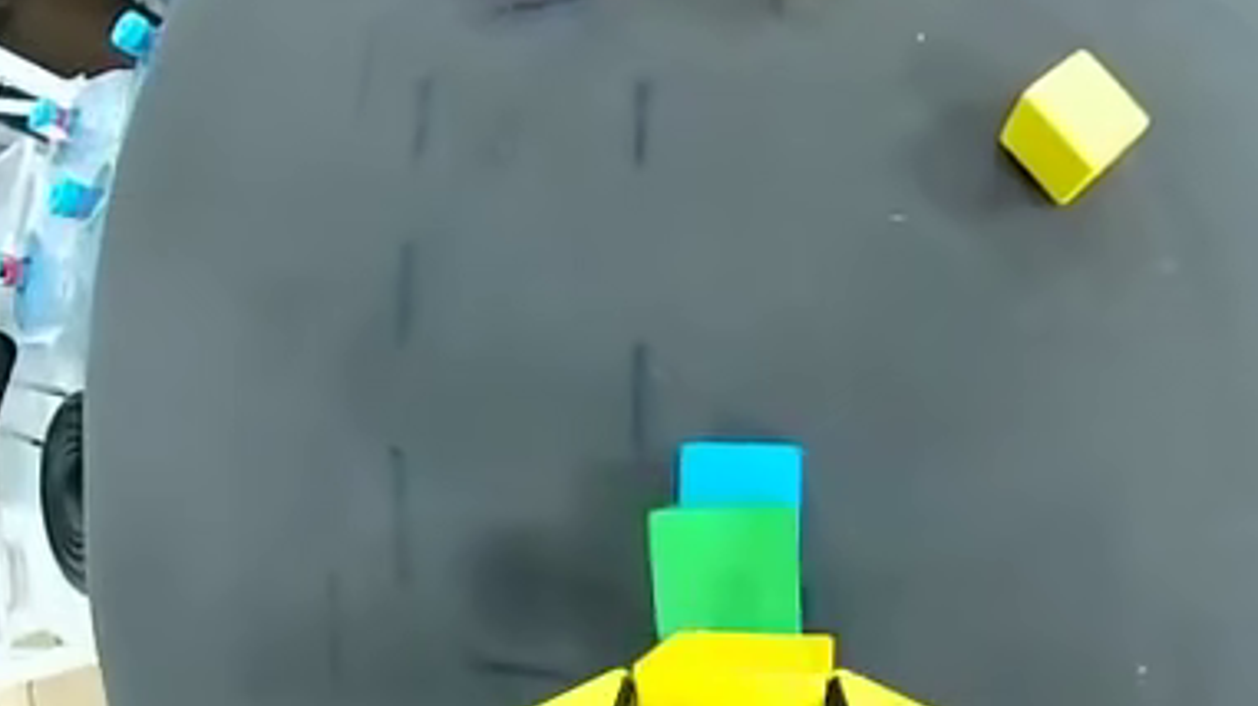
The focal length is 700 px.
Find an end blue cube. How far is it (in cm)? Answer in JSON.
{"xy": [721, 470], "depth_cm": 17.1}
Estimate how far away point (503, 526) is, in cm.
20.7
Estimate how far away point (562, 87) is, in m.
0.21
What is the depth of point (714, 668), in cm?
10.3
